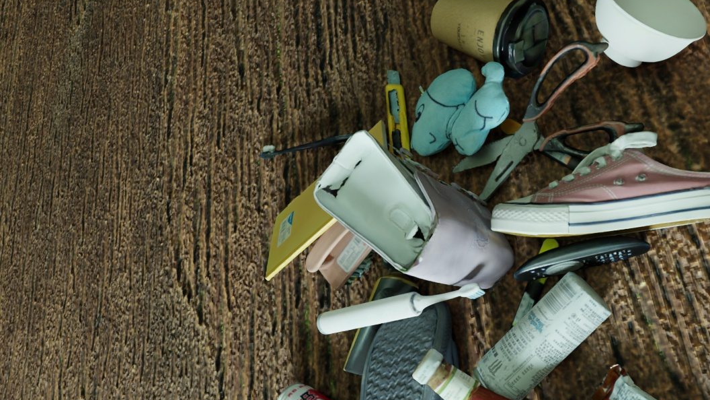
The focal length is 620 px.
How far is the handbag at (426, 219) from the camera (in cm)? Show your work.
Edge pixels: (333, 158), (498, 279)
True size across the view ≈ 21.2 cm
Apparent size = √((498 - 333)² + (279 - 158)²) = 205 px
Depth = focal length × true size / apparent size = 620 × 21.2 / 205 = 64.1 cm
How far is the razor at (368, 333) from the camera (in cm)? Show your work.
Edge pixels: (405, 277), (344, 370)
True size across the view ≈ 13.2 cm
Apparent size = √((405 - 344)² + (370 - 277)²) = 111 px
Depth = focal length × true size / apparent size = 620 × 13.2 / 111 = 73.7 cm
